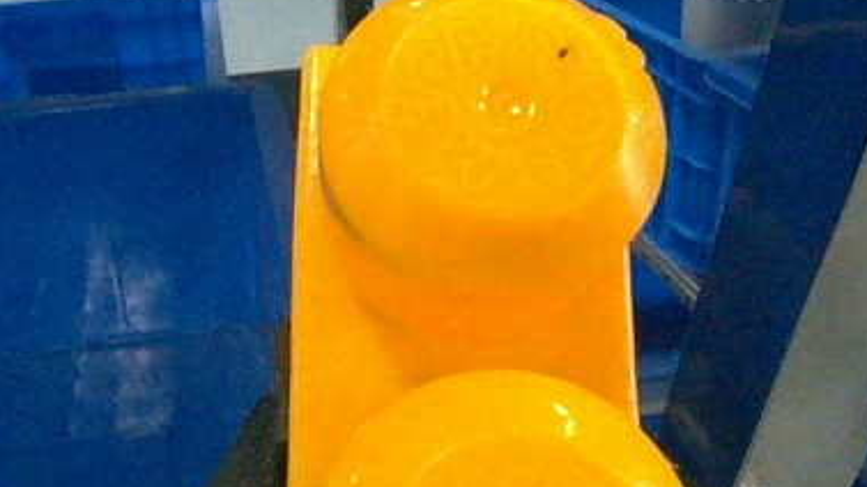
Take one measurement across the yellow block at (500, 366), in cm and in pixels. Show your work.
Real size ≈ 2.8 cm
Opposite edges: (293, 366), (633, 366)
Apparent size = 633 − 293 = 340 px
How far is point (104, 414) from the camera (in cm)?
54.4
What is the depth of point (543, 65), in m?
0.07
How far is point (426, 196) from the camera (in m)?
0.07
